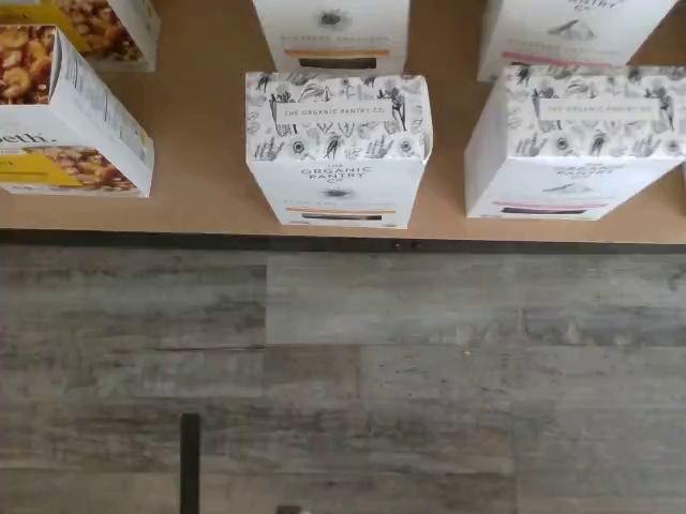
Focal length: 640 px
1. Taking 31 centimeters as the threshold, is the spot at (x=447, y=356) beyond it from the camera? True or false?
true
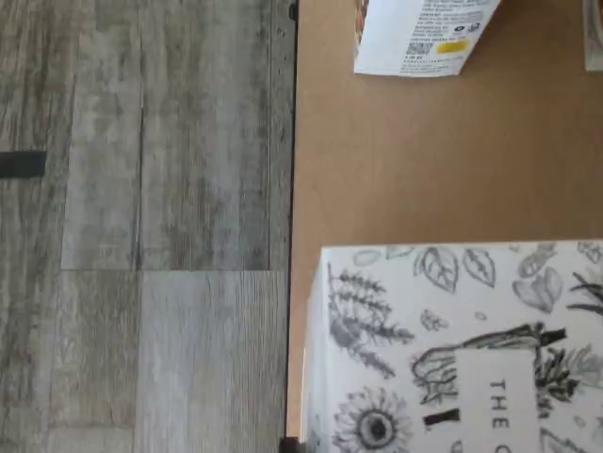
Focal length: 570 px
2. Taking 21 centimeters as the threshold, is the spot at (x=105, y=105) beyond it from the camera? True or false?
true
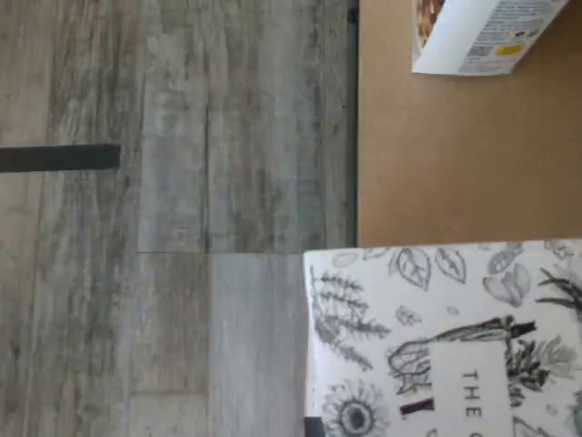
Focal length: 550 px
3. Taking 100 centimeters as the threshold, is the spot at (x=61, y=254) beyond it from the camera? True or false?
false
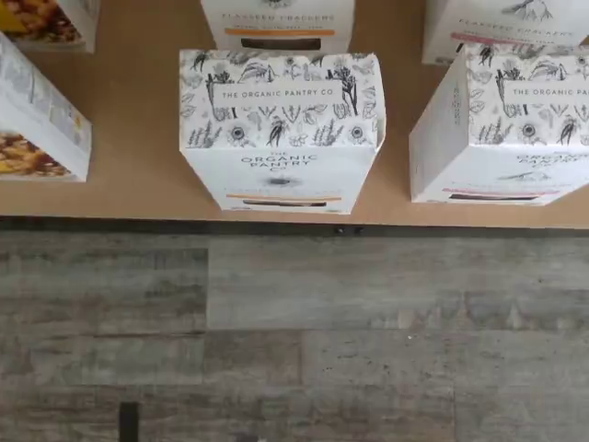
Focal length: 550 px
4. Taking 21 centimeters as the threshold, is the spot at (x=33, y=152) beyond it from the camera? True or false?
true
